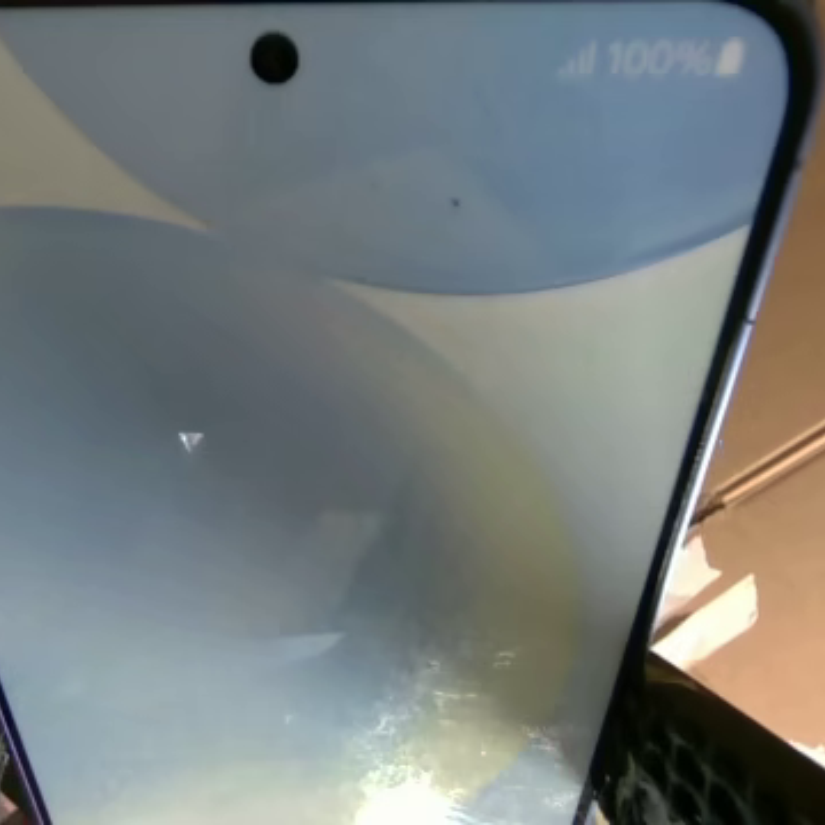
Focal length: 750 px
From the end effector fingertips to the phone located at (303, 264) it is 5.7 cm.
